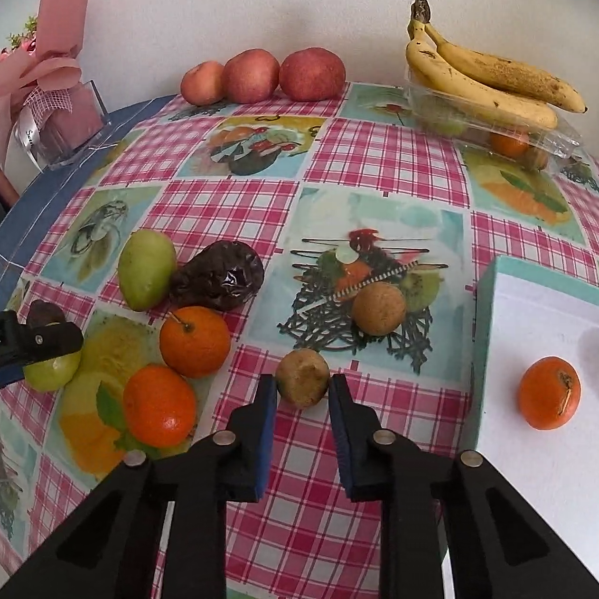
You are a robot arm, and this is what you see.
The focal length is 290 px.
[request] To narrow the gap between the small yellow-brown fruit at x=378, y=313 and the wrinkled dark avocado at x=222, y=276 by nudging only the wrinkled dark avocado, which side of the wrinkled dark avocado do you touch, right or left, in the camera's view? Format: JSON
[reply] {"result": "left"}
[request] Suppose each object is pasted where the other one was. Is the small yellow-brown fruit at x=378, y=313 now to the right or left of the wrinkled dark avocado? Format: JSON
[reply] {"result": "left"}
